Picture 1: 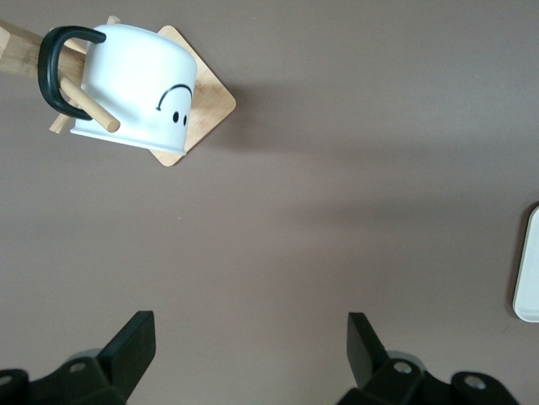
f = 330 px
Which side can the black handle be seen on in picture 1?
left

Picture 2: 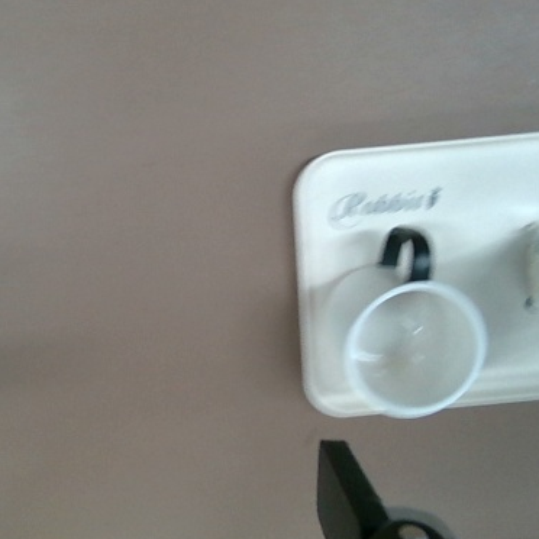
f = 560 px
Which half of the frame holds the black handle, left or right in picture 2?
right

